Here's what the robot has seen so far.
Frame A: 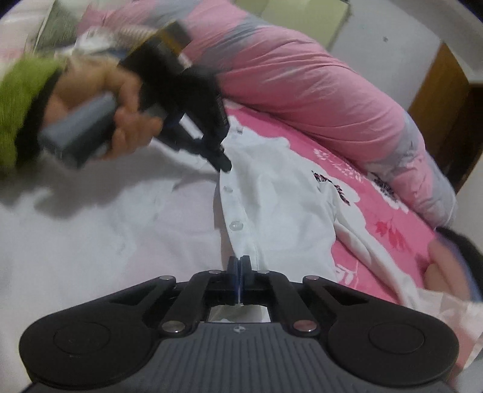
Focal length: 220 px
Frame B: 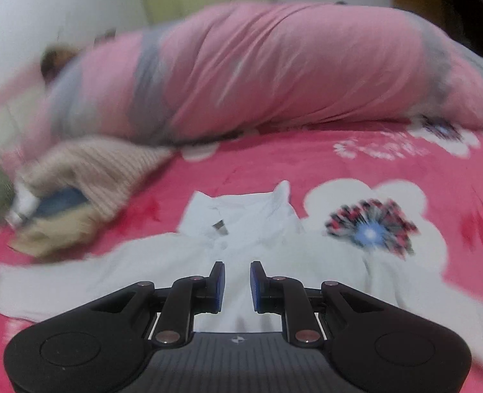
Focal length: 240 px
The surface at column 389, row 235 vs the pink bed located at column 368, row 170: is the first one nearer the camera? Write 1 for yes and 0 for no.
1
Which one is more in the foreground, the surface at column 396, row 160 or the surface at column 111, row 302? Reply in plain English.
Comparing the surface at column 396, row 160 with the surface at column 111, row 302, the nearer to the camera is the surface at column 111, row 302.
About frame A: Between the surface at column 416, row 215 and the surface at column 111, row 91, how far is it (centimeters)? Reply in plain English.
The real-world distance between the surface at column 111, row 91 and the surface at column 416, row 215 is approximately 92.6 cm.
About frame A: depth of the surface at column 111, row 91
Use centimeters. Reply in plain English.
The camera's distance to the surface at column 111, row 91 comes out to 15.0 cm.
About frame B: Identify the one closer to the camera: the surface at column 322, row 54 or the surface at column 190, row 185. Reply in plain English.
Of the two, the surface at column 322, row 54 and the surface at column 190, row 185, the one nearest the camera is the surface at column 322, row 54.
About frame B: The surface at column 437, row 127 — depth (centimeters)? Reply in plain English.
From where the picture was taken, the surface at column 437, row 127 is about 42.8 cm away.
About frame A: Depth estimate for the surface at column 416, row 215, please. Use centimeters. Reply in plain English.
Measured from the camera, the surface at column 416, row 215 is 65.7 cm away.
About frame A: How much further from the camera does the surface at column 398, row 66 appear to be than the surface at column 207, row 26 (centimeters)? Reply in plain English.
Seen from the camera, the surface at column 398, row 66 lies further off than the surface at column 207, row 26 by about 107.6 cm.
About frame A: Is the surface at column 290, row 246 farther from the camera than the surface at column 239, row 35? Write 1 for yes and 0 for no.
0
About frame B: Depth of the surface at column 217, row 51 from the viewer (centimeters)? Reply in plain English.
The camera sees the surface at column 217, row 51 at a depth of 38.4 cm.
